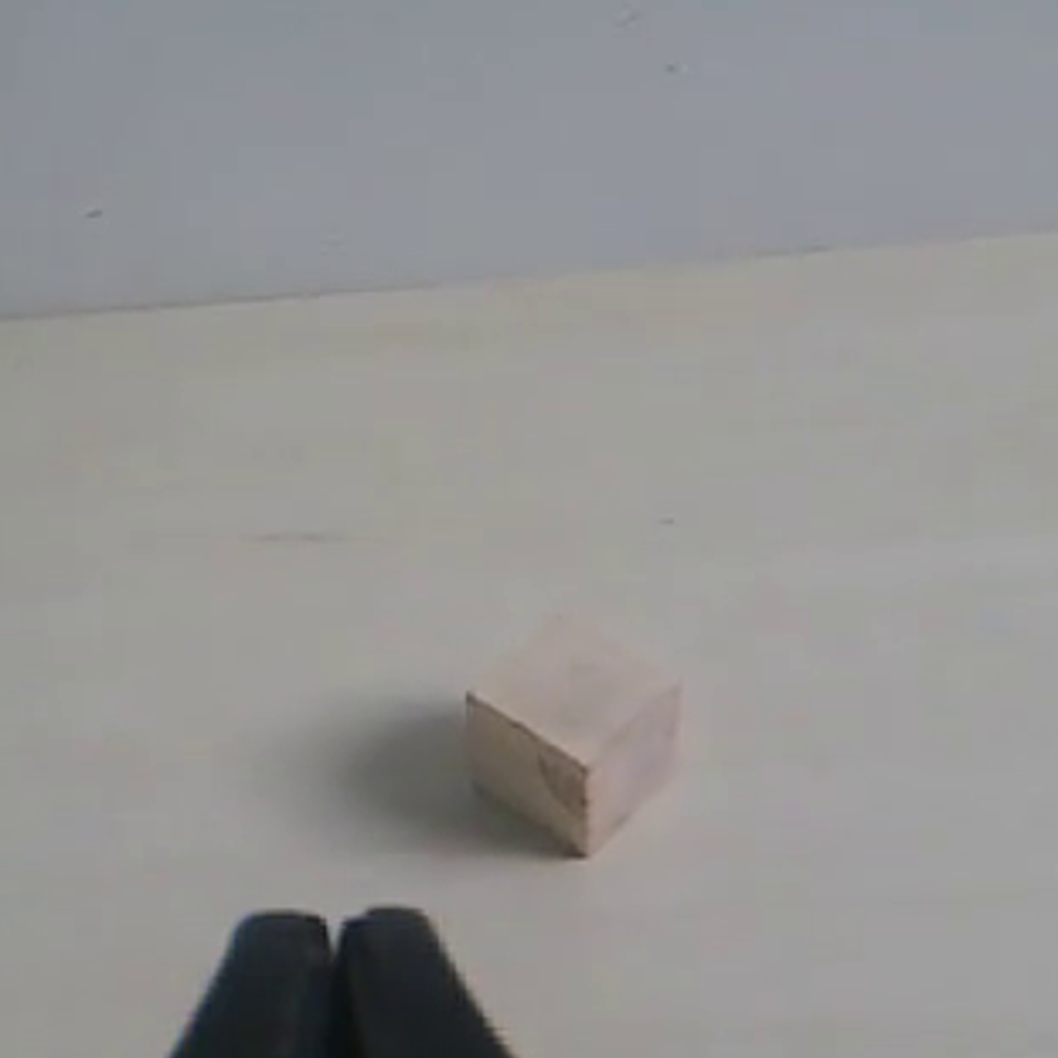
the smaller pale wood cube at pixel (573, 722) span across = 55 mm
